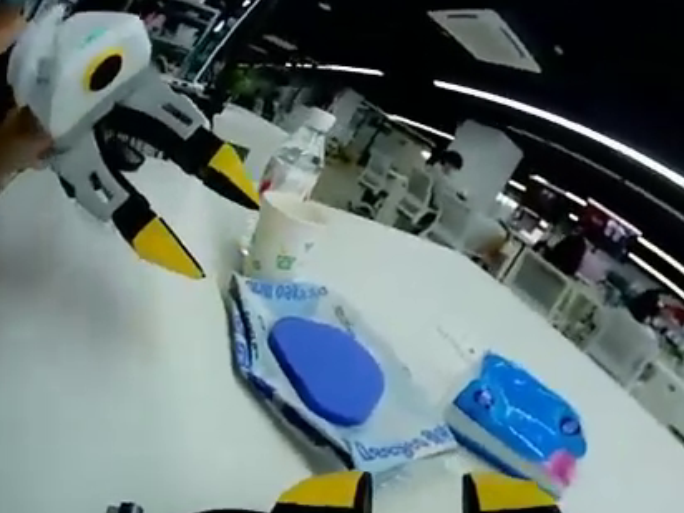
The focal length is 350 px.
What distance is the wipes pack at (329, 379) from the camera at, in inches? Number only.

9.7

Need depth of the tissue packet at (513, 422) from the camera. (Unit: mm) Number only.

235

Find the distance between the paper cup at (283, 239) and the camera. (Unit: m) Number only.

0.327

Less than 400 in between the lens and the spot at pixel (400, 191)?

yes

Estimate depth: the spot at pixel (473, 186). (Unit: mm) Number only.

4538

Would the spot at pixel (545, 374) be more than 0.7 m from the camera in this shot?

no

